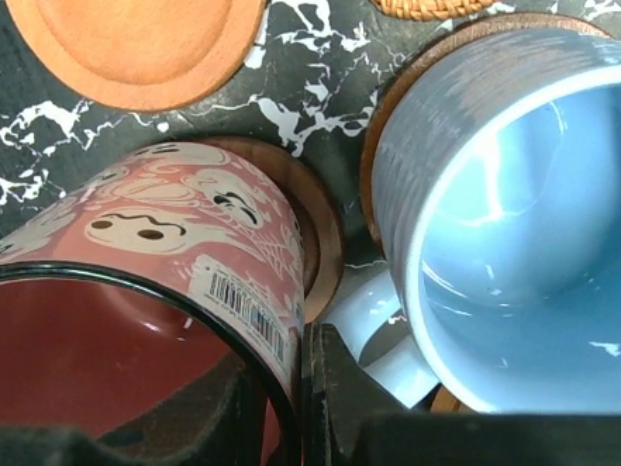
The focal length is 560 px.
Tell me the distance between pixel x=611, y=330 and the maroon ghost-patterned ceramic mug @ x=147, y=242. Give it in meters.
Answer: around 0.139 m
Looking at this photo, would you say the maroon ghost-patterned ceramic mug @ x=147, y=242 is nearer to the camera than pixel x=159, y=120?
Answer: yes
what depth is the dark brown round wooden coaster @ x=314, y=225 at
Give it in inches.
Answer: around 8.5 in
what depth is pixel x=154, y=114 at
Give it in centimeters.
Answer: around 21.1 cm
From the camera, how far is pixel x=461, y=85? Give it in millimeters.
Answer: around 142 mm
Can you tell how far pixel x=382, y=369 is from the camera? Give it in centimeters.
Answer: around 14.9 cm
